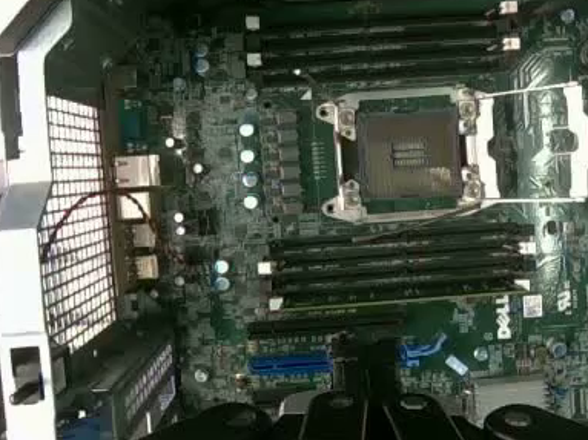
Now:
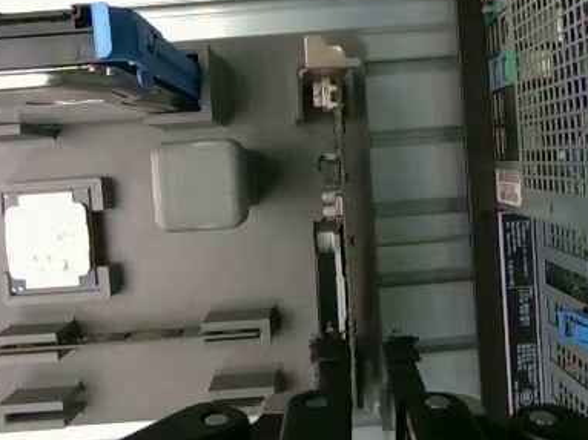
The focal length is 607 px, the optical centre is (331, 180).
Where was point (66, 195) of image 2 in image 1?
out of view
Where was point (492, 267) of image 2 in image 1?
hidden
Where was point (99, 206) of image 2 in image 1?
out of view
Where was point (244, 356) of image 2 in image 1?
out of view
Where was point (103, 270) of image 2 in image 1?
out of view
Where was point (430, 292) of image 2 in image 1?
hidden
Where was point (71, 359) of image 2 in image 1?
out of view
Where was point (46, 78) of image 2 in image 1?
out of view
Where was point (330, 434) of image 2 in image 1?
on the gripper
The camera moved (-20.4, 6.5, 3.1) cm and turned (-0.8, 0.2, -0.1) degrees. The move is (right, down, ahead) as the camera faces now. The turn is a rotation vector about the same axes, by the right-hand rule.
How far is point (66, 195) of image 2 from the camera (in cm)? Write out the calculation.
Match in image 1: out of view, so can't triangulate
Depth by eye ≈ 31.7 cm
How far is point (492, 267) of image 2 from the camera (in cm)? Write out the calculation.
Match in image 1: hidden, so can't triangulate
Depth by eye ≈ 32.6 cm
